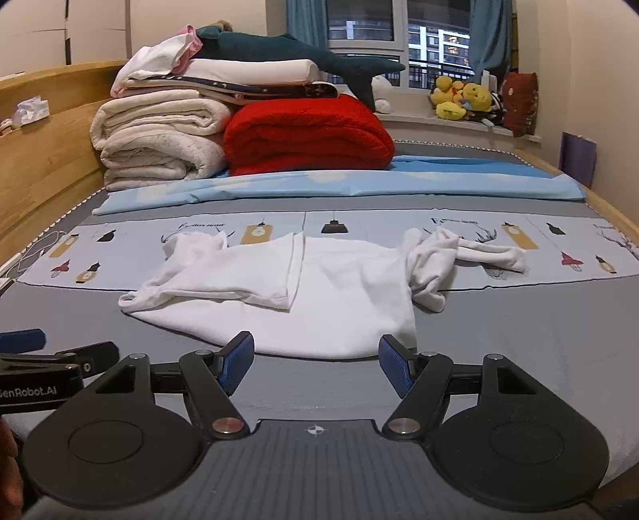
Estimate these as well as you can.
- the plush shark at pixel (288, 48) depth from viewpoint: 904 mm
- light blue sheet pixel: (340, 184)
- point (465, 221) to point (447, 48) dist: 1962 mm
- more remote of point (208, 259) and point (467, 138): Point (467, 138)
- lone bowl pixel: Not in frame
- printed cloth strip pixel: (120, 248)
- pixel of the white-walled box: Not visible
